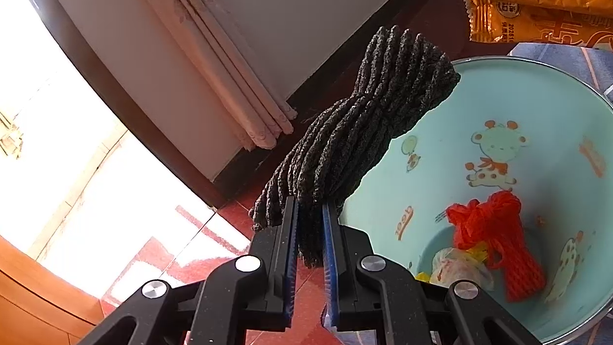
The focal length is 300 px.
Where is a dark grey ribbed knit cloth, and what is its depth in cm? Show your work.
Position in the image: (367, 123)
Opposite edges: (316, 116), (379, 161)
Size in pixels = √((379 - 316)² + (161 - 116)²) = 77 px
Physical size ≈ 3.4 cm
Depth = focal length × physical size / size in pixels = 300 × 3.4 / 77 = 13.2 cm
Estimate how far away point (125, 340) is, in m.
0.05
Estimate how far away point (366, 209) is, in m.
0.24
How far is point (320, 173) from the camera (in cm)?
11.5
